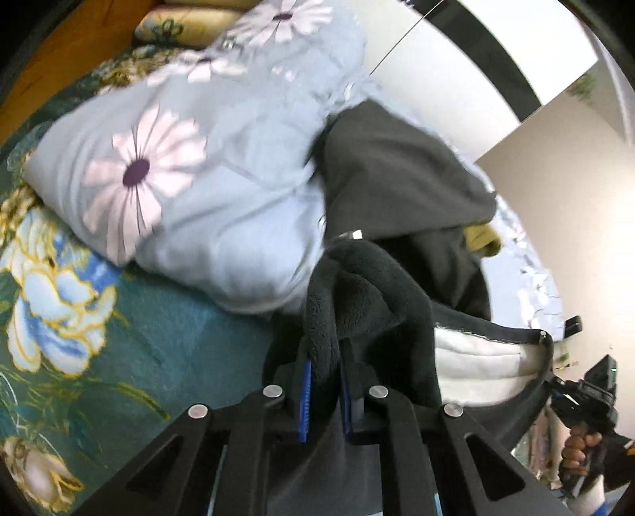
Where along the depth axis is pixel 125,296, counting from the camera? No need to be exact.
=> 18 centimeters
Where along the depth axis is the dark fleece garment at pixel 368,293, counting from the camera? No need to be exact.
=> 12 centimeters
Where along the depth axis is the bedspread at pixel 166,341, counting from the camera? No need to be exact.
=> 19 centimeters
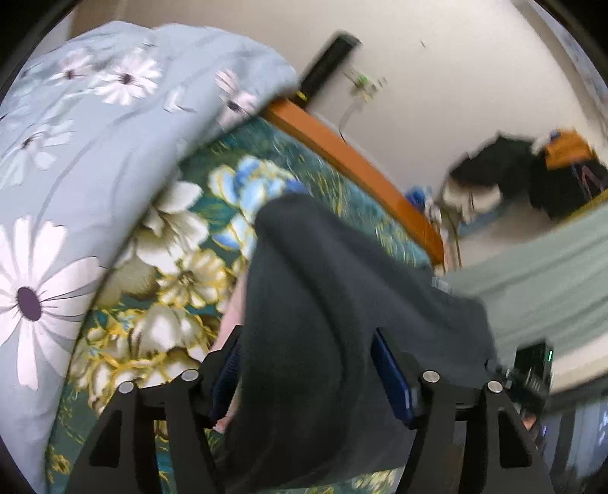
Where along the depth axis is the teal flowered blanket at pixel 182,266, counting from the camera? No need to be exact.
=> 29 centimeters
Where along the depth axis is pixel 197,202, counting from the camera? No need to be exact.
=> 33 centimeters
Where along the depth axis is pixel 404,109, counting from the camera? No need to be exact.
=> 122 centimeters
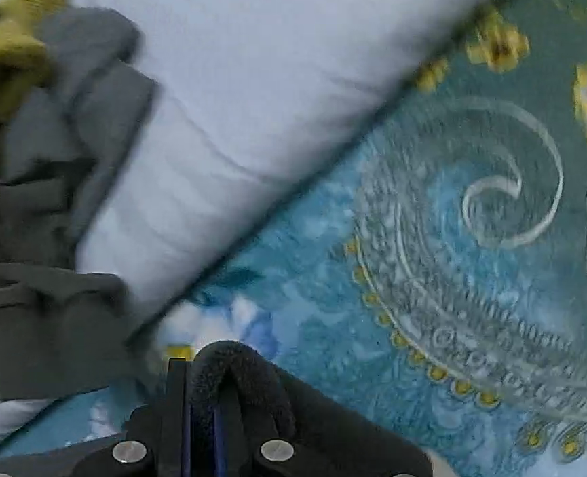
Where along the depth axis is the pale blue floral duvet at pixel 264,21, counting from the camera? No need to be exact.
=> 22 centimeters
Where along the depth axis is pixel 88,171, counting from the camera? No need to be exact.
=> 25 centimeters
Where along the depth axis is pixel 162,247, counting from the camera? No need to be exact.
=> 23 centimeters
